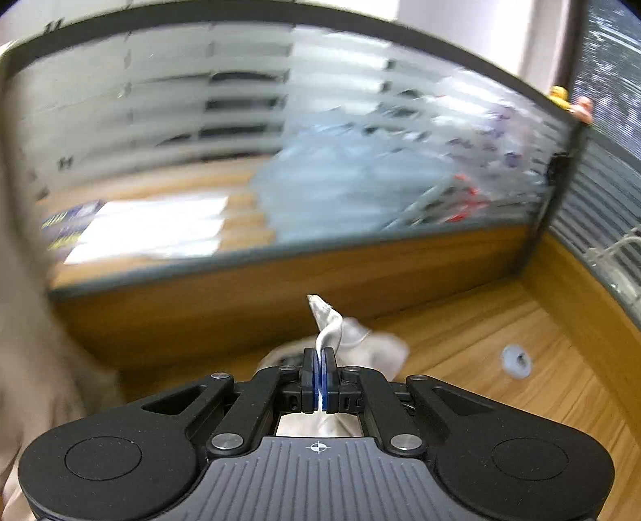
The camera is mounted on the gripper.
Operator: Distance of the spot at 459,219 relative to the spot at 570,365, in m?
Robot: 0.349
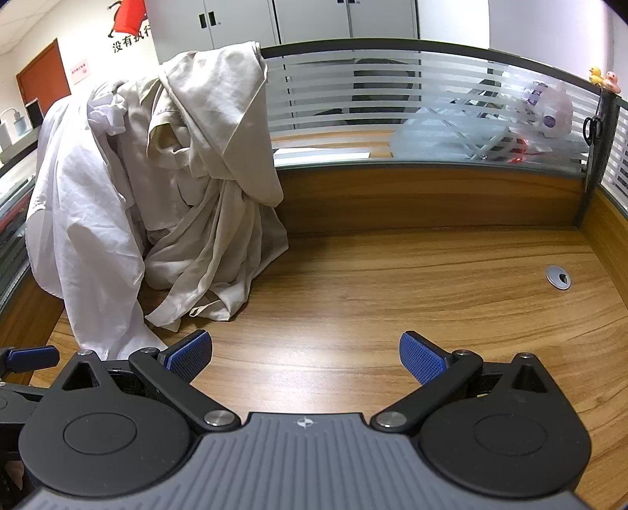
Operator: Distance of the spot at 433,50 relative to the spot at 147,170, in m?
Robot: 0.490
